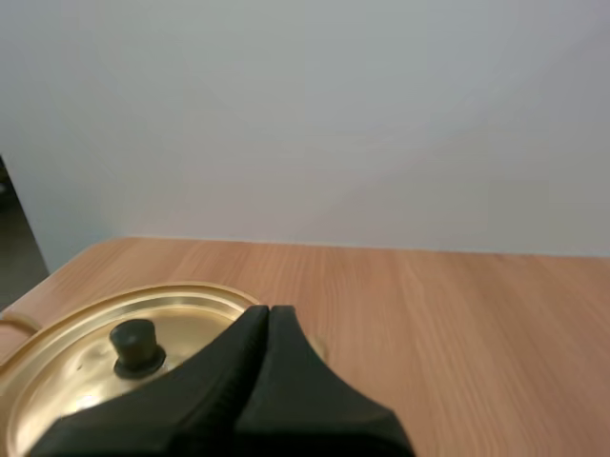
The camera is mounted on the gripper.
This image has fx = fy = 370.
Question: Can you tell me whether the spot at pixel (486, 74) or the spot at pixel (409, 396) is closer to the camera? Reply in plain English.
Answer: Between the spot at pixel (486, 74) and the spot at pixel (409, 396), the one that comes first in depth is the spot at pixel (409, 396).

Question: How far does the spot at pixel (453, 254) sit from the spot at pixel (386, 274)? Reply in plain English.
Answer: The segment joining the spot at pixel (386, 274) and the spot at pixel (453, 254) has a length of 0.108 m.

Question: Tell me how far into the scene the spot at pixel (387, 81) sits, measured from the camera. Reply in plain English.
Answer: The scene depth at the spot at pixel (387, 81) is 0.412 m.

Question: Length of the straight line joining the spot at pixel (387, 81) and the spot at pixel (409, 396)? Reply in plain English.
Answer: A string stretched from the spot at pixel (387, 81) to the spot at pixel (409, 396) would measure 0.321 m.

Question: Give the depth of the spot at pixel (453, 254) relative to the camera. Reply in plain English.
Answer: The spot at pixel (453, 254) appears at a camera distance of 0.489 m.

